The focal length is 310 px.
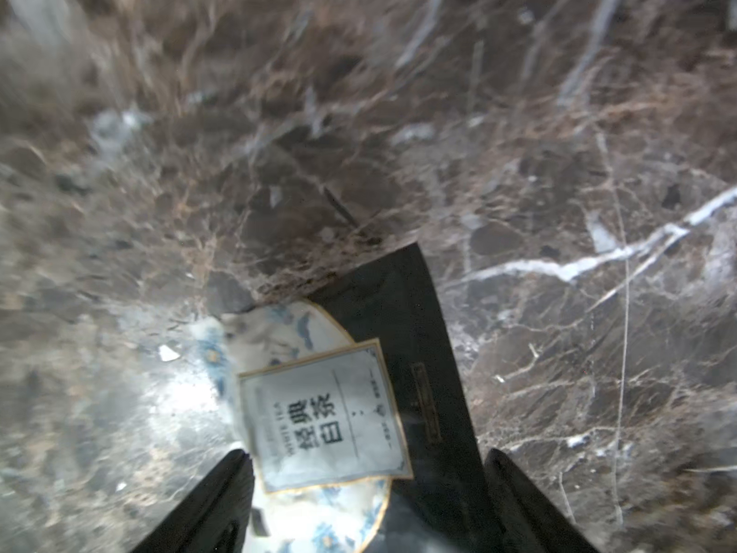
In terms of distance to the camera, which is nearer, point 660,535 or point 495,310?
point 495,310

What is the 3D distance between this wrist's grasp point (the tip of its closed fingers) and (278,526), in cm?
3.7

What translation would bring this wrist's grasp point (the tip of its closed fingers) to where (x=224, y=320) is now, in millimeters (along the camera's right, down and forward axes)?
(-50, -38, 16)

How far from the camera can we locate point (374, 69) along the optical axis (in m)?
0.096

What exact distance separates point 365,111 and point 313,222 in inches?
1.45

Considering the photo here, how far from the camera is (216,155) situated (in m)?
0.095

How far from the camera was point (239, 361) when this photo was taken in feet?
0.346

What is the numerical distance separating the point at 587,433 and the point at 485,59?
0.534 feet

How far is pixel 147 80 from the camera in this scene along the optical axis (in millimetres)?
87

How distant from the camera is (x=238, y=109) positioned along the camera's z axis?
0.093m

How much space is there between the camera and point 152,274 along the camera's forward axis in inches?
4.01

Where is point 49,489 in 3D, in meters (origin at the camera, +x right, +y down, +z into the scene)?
(-0.126, 0.078, 0.117)

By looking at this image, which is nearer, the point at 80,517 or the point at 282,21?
the point at 282,21

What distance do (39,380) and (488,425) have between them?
0.177 metres

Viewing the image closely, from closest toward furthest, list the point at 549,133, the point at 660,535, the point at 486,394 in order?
the point at 549,133
the point at 486,394
the point at 660,535

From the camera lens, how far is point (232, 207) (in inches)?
3.94

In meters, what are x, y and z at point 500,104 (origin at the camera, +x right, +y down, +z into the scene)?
(0.043, -0.053, 0.104)

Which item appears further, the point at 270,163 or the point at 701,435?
the point at 701,435

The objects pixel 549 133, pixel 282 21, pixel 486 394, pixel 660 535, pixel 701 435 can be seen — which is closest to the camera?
pixel 282 21

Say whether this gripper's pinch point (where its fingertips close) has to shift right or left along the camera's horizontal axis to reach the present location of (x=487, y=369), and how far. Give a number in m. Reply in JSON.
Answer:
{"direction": "right", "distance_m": 0.052}

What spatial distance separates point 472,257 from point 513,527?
77mm

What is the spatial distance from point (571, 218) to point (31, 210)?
0.181 meters

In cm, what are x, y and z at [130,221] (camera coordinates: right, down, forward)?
(-7.5, -1.6, 9.7)

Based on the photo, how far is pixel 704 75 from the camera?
113mm

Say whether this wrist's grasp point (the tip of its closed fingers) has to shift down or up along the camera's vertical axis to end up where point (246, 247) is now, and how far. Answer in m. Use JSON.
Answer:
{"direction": "up", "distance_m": 0.062}

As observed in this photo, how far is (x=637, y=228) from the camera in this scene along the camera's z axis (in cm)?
12.5

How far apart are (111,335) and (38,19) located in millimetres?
85
